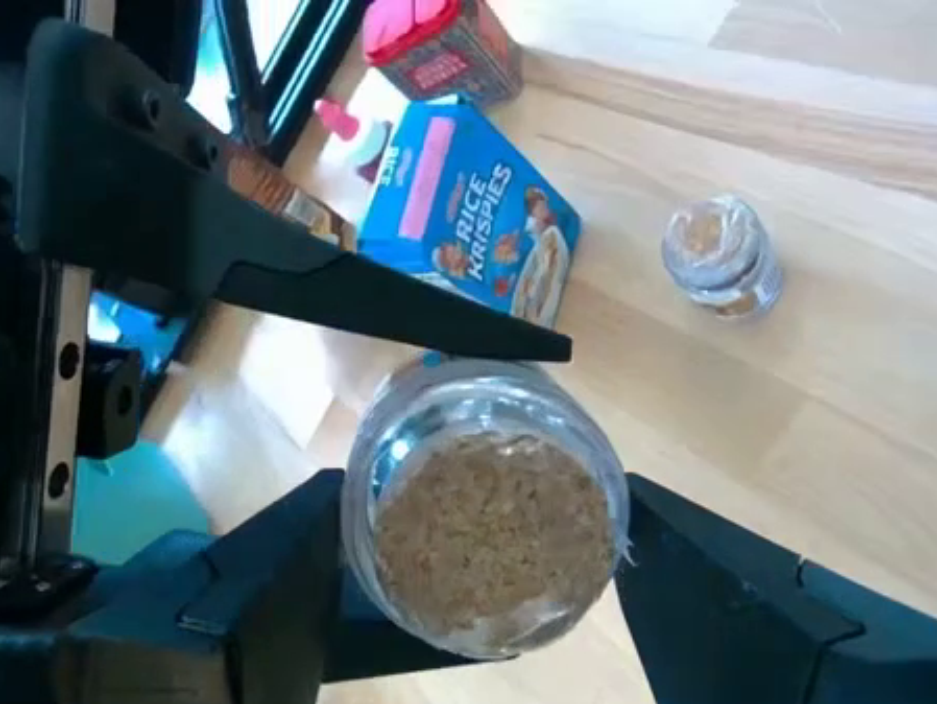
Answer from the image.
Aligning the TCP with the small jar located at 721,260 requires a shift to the right.
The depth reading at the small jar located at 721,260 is twenty-seven centimetres.
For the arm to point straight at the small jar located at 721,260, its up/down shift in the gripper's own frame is one centimetre up.
